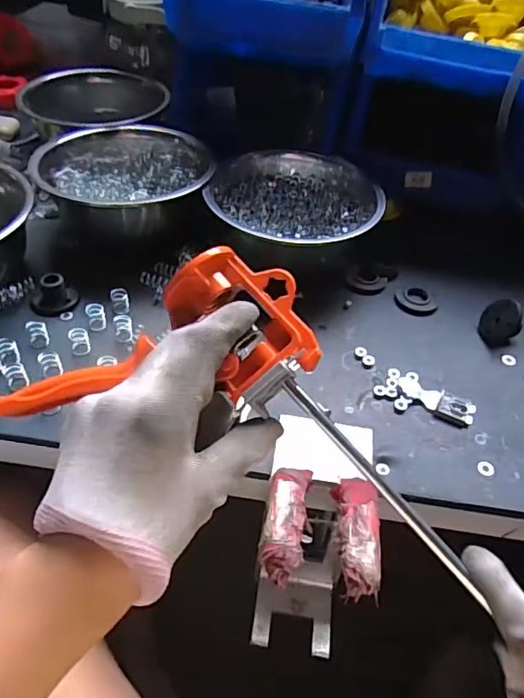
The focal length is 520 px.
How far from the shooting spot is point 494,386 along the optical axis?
1.549 ft

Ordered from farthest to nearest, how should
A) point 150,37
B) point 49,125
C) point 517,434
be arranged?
point 150,37
point 49,125
point 517,434

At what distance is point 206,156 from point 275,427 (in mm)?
397

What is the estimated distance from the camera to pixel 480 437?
1.416ft

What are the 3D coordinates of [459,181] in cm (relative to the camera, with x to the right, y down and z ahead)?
(22.5, -19.1, 59.4)

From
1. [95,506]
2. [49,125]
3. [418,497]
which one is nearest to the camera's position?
[95,506]

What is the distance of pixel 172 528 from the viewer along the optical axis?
22.4 centimetres

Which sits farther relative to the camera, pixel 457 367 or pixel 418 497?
pixel 457 367

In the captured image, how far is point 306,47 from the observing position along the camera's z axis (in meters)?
0.538

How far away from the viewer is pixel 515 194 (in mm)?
587

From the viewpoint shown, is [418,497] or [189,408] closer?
[189,408]

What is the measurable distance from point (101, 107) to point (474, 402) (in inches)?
23.51

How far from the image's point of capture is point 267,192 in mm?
605

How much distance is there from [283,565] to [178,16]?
523 millimetres

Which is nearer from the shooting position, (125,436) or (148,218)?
(125,436)

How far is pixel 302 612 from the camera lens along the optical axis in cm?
44.5

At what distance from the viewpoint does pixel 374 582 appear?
312 millimetres

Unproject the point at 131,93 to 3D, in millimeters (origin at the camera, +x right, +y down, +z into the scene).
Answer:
(-174, -340, 695)

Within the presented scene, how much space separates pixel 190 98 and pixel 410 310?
40.4 cm

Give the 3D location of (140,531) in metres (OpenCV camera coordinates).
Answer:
(-0.049, 0.074, 0.211)

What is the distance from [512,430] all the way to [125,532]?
1.167ft

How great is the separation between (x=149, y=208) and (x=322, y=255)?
0.185m

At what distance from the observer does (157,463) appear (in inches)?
8.63
